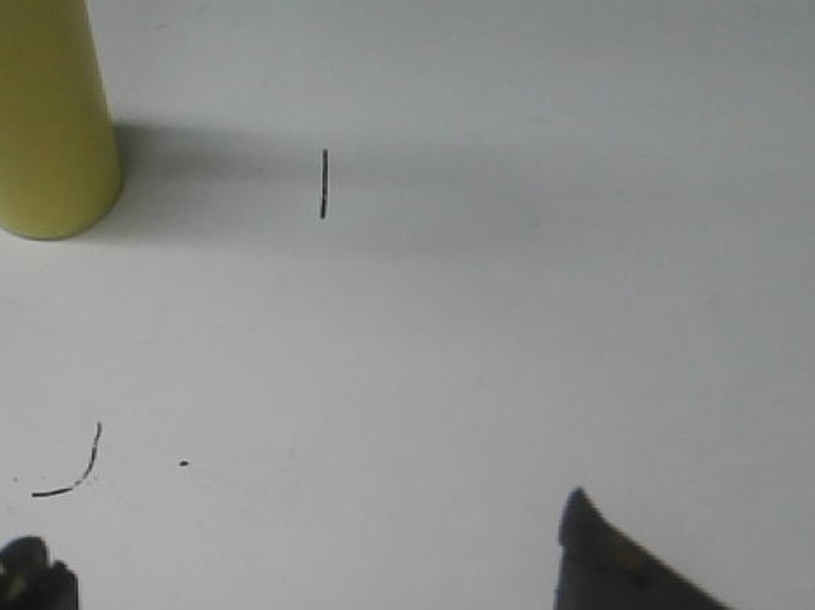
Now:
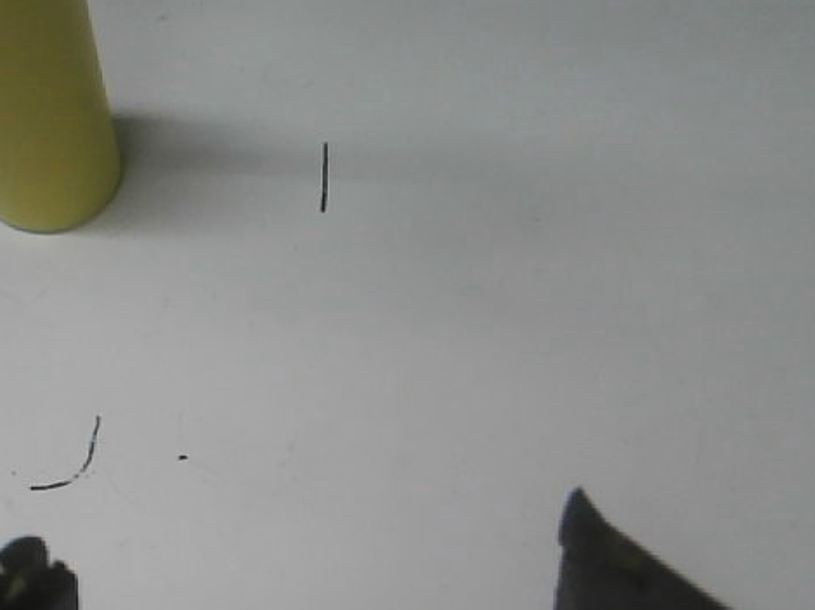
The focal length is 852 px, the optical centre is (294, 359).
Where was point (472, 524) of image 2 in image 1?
[473, 528]
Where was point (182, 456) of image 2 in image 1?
[184, 462]
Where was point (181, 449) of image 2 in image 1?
[182, 455]
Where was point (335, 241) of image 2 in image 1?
[335, 247]
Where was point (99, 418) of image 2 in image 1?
[100, 425]
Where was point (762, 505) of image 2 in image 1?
[761, 508]
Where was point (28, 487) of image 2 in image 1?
[30, 494]
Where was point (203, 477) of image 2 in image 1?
[204, 482]
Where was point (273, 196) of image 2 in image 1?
[272, 203]
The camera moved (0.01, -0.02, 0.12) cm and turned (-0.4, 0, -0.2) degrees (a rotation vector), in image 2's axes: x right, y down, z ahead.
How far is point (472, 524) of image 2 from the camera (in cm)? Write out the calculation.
Match in image 1: (473, 528)
Lens distortion: small
Corrected for the turn = (473, 528) rotated by (0.4, 0, 0.2) degrees = (472, 522)
Disparity in y = 522 − 524 = -2 px, too small to triangulate
Estimated depth ≈ 32.1 cm
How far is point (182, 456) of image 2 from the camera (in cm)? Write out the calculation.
Match in image 1: (184, 462)
Lens distortion: small
Corrected for the turn = (184, 462) rotated by (0.4, 0, 0.2) degrees = (184, 456)
Disparity in x = 184 − 182 = 2 px, too small to triangulate
Estimated depth ≈ 32.7 cm
